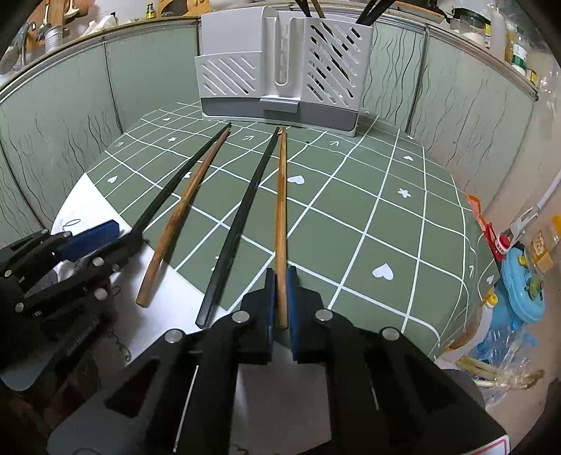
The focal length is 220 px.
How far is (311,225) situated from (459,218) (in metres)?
0.162

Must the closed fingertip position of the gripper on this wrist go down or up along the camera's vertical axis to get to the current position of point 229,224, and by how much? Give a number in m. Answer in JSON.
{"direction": "up", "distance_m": 0.036}

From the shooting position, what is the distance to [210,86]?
0.260 meters

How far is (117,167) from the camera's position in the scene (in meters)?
0.217

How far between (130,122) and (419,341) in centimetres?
95.2

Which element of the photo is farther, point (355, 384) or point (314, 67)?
point (314, 67)

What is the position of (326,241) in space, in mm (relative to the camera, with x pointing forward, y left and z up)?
(148, -34, -12)

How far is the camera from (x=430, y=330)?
3.99 inches

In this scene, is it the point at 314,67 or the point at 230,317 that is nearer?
the point at 230,317

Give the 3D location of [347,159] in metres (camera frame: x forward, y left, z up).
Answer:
(0.224, -0.077, 0.072)

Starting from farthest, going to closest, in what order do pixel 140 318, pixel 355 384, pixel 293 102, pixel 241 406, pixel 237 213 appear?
pixel 293 102 → pixel 237 213 → pixel 140 318 → pixel 241 406 → pixel 355 384

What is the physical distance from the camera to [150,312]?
0.108 metres

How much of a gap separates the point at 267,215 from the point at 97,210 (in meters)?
0.176

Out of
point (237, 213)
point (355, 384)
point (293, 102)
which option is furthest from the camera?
point (293, 102)

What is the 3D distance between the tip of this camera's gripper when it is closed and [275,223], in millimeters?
48

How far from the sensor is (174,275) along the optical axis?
4.99 inches

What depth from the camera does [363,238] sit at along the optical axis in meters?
0.151

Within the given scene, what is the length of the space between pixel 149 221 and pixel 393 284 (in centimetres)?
19.0

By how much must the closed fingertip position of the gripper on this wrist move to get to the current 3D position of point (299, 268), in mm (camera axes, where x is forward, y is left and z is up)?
(4, -12, 9)

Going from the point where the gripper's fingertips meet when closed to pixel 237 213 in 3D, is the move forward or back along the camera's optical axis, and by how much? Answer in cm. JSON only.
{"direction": "forward", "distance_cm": 3.3}

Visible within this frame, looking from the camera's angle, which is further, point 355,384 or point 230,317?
point 230,317

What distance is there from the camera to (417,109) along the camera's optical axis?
1.629 feet

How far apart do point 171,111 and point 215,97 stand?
0.145 meters

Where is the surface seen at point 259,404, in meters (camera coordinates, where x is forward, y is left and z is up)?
(0.078, 0.009, -0.089)

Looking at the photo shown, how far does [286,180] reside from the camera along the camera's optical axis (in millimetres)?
192

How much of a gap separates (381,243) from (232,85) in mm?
276

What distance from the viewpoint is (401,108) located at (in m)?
0.531
